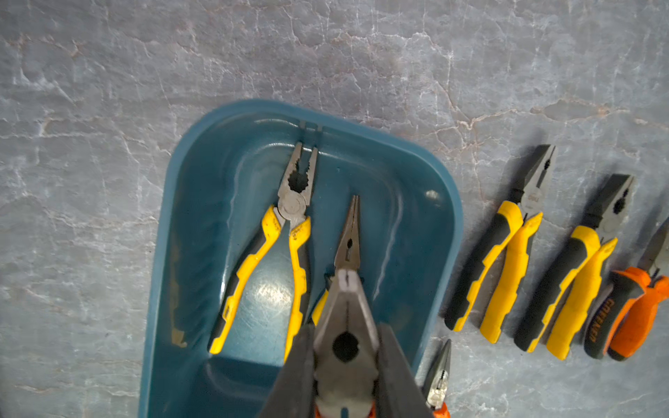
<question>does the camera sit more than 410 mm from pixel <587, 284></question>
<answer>no</answer>
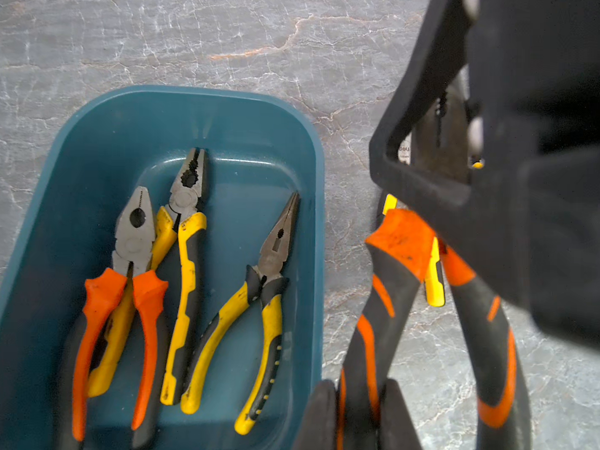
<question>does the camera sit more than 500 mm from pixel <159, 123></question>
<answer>no</answer>
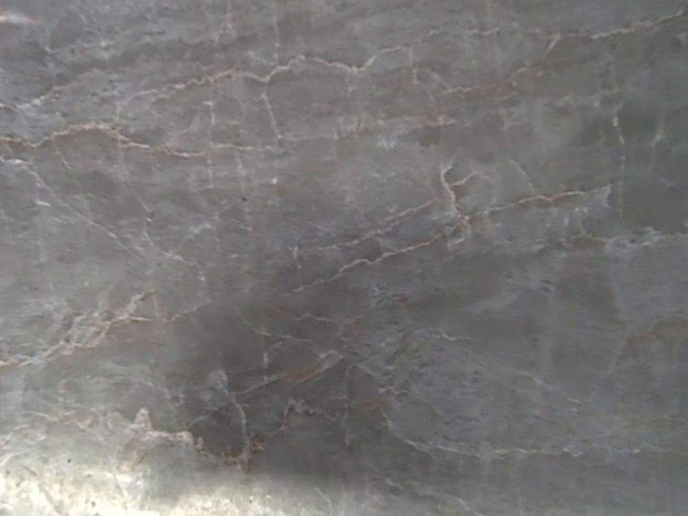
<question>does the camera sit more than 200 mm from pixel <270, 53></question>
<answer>no</answer>
